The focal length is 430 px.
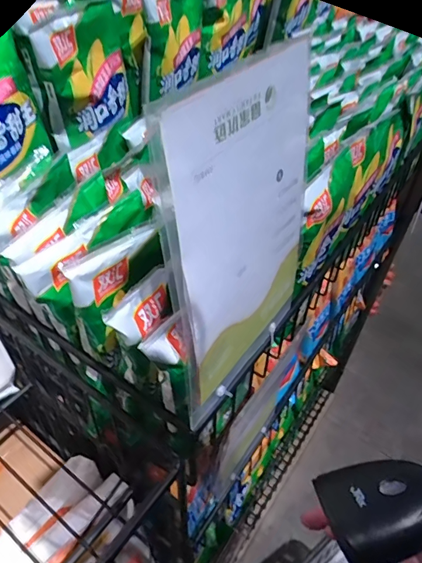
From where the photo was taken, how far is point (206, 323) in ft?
0.87

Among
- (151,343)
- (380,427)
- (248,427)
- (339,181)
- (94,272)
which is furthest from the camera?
(380,427)

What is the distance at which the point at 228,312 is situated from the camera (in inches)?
11.30

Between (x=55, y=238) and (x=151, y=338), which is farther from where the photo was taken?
(x=55, y=238)

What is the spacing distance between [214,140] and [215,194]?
2.7 centimetres

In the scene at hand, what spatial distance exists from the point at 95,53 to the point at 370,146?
0.907 feet

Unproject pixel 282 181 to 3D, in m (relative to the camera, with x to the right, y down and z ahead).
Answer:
(0.048, -0.067, 0.294)

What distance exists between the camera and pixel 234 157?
0.763ft

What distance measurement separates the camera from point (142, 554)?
0.49m

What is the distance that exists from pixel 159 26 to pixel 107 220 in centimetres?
22.7

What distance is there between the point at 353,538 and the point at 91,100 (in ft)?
1.33

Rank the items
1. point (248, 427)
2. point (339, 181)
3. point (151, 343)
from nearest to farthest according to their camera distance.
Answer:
1. point (151, 343)
2. point (339, 181)
3. point (248, 427)

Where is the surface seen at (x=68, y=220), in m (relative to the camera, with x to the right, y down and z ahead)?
(-0.110, -0.046, 0.334)

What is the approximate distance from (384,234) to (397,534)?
757 mm

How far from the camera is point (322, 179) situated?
0.37 m

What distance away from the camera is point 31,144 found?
0.39 m

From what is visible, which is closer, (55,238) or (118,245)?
(118,245)

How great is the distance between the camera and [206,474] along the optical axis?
0.55 metres

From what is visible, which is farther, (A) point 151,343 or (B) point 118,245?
(B) point 118,245

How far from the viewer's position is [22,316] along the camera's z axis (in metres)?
0.39

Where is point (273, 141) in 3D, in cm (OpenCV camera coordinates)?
(3.9, -8.6, 26.6)

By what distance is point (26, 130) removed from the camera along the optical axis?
0.38 m

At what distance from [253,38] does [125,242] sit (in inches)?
18.56
